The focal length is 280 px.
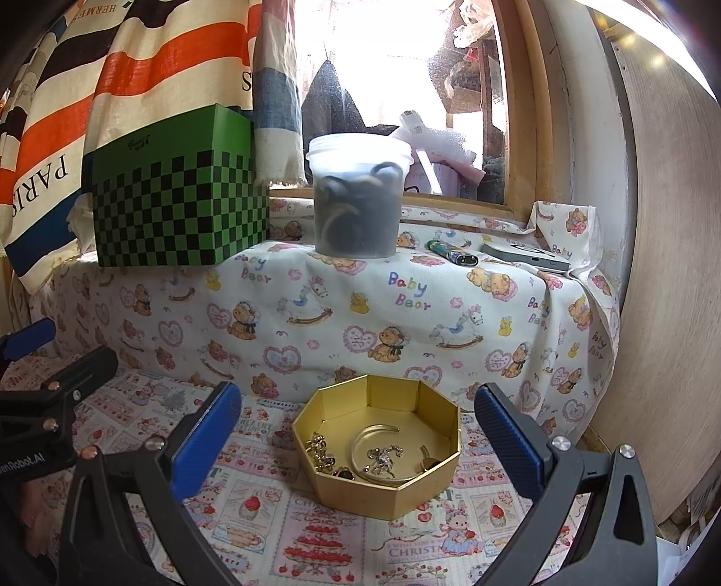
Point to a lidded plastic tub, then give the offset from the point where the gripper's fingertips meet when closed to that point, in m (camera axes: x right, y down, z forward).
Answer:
[358,199], offset (-0.001, -0.121, 0.082)

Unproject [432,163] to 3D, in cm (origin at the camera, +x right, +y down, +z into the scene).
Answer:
(11.0, -21.0, 36.5)

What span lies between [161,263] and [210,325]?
77mm

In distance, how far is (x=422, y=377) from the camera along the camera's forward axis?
0.248m

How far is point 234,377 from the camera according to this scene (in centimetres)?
25.8

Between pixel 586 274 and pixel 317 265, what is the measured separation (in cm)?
26.3

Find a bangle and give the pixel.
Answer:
(361,446)

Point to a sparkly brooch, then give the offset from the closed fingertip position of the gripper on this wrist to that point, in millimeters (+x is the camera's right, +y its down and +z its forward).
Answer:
(383, 458), offset (19, 85, 63)

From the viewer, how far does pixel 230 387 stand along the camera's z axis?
100mm

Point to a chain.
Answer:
(319,449)

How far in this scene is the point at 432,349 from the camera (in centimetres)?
23.5

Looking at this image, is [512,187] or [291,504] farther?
[512,187]

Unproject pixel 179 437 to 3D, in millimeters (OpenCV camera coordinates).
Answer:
(-55, 41, 64)

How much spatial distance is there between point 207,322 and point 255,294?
0.210 feet

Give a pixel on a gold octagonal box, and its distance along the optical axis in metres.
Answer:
(433, 473), 0.139 metres

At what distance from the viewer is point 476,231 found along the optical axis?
0.306 meters

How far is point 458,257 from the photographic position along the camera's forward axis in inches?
8.90

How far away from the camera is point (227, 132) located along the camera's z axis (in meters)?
0.174

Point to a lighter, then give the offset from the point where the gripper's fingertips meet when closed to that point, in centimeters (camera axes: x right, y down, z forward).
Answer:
(453, 253), offset (8.4, -8.2, 10.6)

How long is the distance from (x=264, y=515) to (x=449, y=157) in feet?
1.537

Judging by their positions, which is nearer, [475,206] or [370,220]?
[370,220]

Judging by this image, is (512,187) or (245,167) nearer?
(245,167)

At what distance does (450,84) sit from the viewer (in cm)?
80.5
